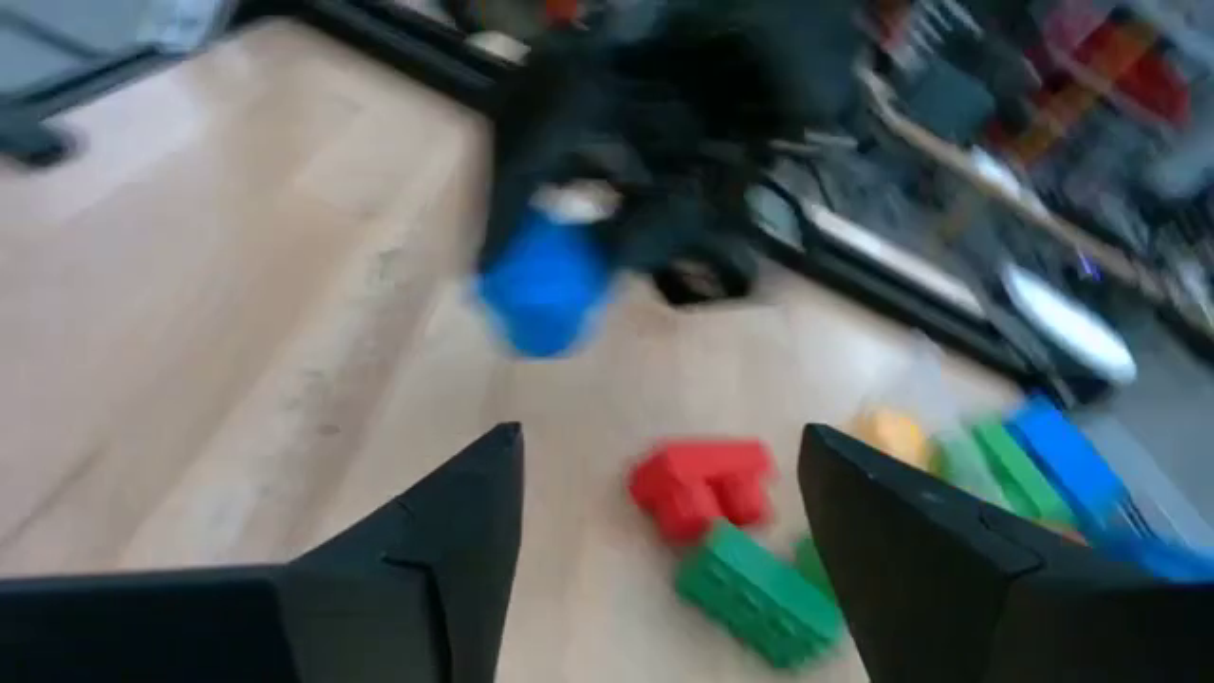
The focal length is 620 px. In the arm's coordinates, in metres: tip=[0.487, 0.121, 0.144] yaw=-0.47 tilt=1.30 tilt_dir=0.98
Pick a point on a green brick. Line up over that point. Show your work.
Green brick: pixel (735, 579)
Going straight down, the gripper lands: below the picture
Error right in the picture: about 0.089 m
Error up in the picture: about 0.059 m
Picture right, in the arm's axes = (cos(yaw), sin(yaw)) = (cos(-0.47), sin(-0.47)) = (0.892, -0.453)
Picture up, in the arm's axes = (-sin(yaw), cos(yaw)) = (0.453, 0.892)
Move = error right * picture right + error up * picture up = 0.089 * (0.892, -0.453) + 0.059 * (0.453, 0.892) = (0.106, 0.012) m
Target = tip + move = (0.487, 0.121) + (0.106, 0.012) = (0.593, 0.133) m
Distance to move = sqrt(0.106^2 + 0.012^2) = 0.107 m
Lined up before the move (within 0.02 m)? 0.107 >= 0.02, so no
